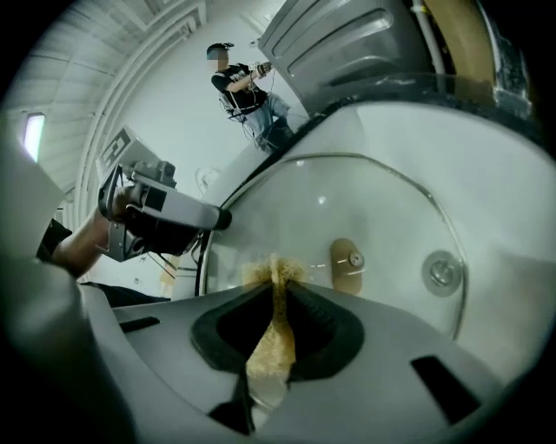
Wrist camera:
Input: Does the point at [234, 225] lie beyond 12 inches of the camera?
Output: No
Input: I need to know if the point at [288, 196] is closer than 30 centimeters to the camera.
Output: Yes
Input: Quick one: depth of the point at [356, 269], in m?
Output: About 0.129 meters
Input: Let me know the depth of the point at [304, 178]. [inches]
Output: About 7.7 inches
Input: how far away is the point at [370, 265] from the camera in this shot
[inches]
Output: About 5.8 inches
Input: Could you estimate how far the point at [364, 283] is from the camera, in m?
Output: About 0.141 meters
